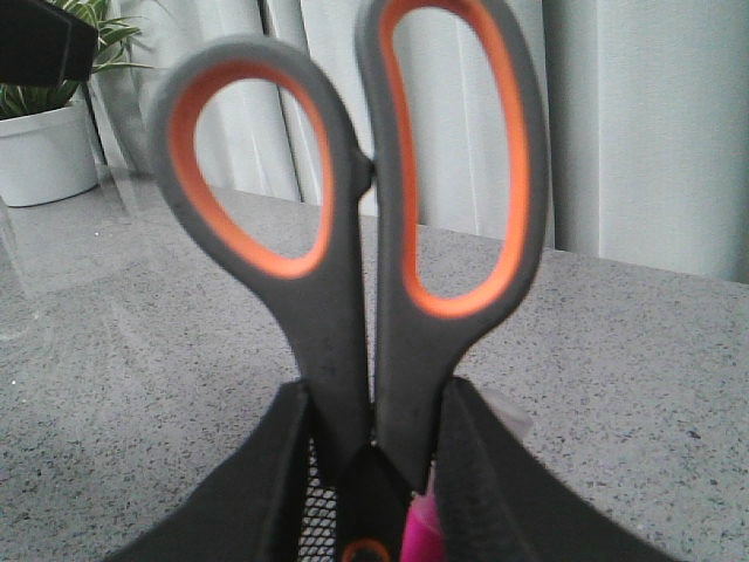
How far above or below the gripper's pointing line does the scissors @ x=352, y=329 sit in the in-hand camera? Roughly is fine.
=> 3 cm up
What planar move lines the claw up with the pen @ x=424, y=533, no forward motion? Roughly is fine.
=> 1 cm right / 3 cm down
